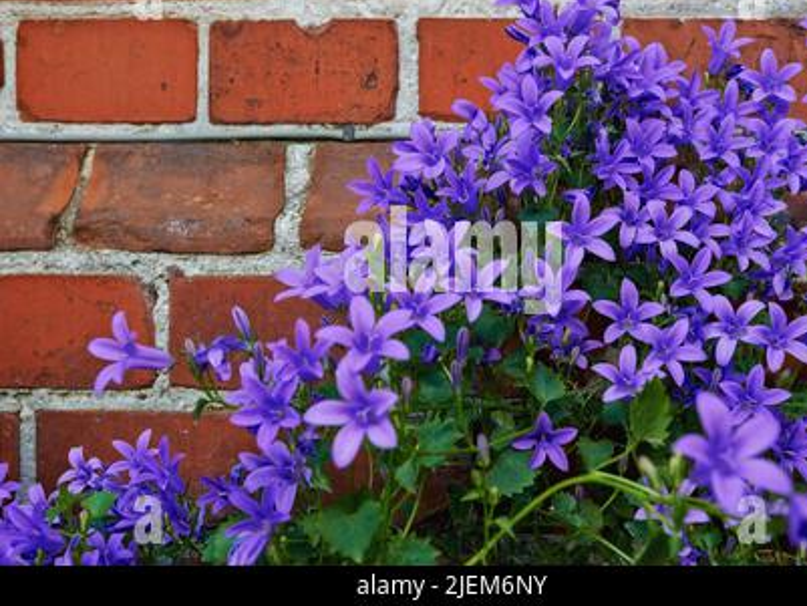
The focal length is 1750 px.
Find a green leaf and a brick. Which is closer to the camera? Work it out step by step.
Green leaf: pixel (349, 528), depth ≈ 65.5 cm
Brick: pixel (127, 427), depth ≈ 86.2 cm
Comparison: 65.5 < 86.2
Answer: green leaf
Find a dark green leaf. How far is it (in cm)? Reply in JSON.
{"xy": [651, 415], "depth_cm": 71.2}
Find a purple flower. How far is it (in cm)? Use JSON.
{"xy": [733, 453], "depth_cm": 57.9}
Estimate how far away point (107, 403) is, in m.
0.86
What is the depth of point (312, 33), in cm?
87.8
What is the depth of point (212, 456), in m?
0.86
